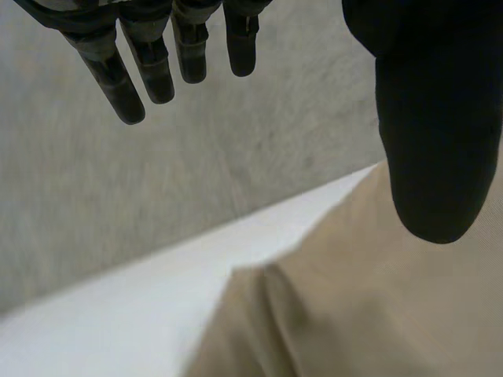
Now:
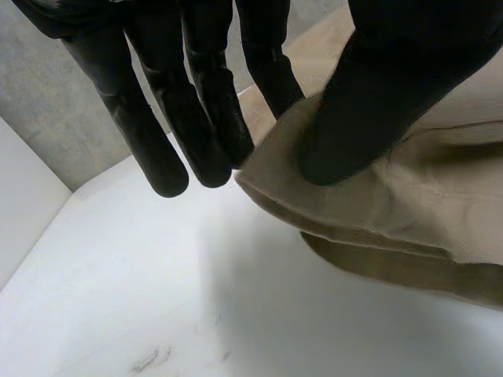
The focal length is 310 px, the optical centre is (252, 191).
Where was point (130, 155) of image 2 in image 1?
[67, 288]
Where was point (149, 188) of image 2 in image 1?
[71, 362]
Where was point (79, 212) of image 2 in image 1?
out of view
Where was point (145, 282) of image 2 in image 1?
out of view
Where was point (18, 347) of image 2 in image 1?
out of view
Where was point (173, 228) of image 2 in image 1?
out of view
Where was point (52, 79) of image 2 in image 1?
[4, 210]
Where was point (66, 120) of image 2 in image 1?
[6, 249]
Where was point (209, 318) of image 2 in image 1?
out of view
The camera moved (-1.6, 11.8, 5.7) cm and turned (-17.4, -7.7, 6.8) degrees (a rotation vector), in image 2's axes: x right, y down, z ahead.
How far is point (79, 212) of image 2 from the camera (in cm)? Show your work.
Same point in image 1: out of view, so can't triangulate
Estimated depth ≈ 50.2 cm
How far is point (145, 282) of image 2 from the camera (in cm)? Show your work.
Same point in image 1: out of view, so can't triangulate
Estimated depth ≈ 23.6 cm
